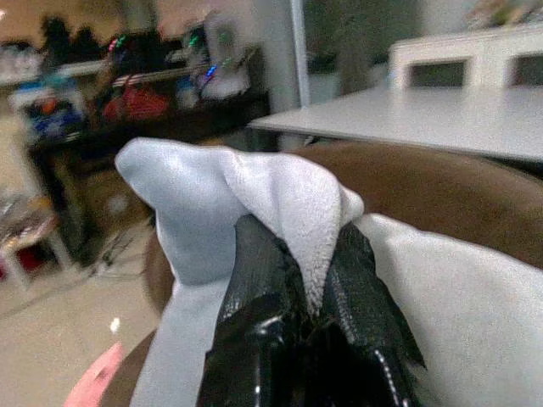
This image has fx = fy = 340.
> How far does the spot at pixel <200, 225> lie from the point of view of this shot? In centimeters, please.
approx. 10.8 cm
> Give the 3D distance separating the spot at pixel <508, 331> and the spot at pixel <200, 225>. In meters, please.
approx. 0.085 m
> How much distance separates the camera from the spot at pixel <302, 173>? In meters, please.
approx. 0.088 m
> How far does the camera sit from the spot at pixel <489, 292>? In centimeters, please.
approx. 8.7 cm
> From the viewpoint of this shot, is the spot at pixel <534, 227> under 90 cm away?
yes
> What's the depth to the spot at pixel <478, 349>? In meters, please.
approx. 0.080 m
